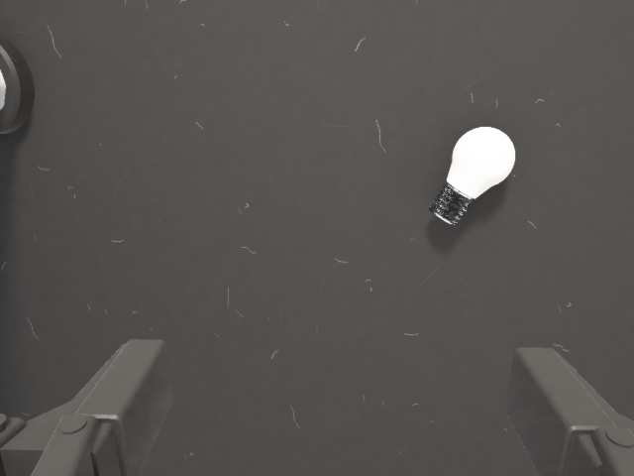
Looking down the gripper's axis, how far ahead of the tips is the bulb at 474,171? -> Around 24.3 cm to go.
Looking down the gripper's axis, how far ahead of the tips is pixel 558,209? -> Around 27.3 cm to go.
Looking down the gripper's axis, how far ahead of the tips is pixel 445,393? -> Around 27.8 cm to go.
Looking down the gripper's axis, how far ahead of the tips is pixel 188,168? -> Around 31.6 cm to go.
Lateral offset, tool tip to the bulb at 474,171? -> Close to 10.3 cm to the right.
